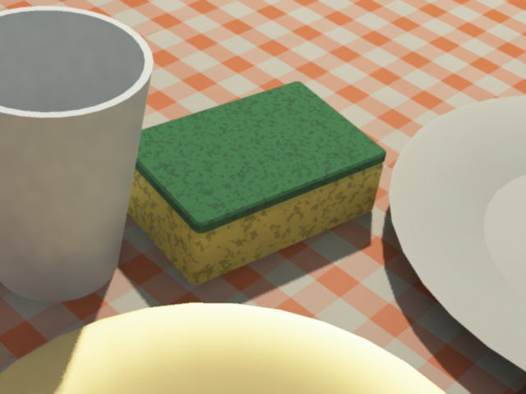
Question: Would the sponge at pixel (251, 179) be more than 70 cm from the camera in this shot? Yes or no?
Answer: No.

Question: Would the cup at pixel (68, 151) be more than 10 cm from the camera in this shot? Yes or no?
Answer: Yes.

Question: Would pixel (316, 322) be more than 70 cm from the camera in this shot? Yes or no?
Answer: No.

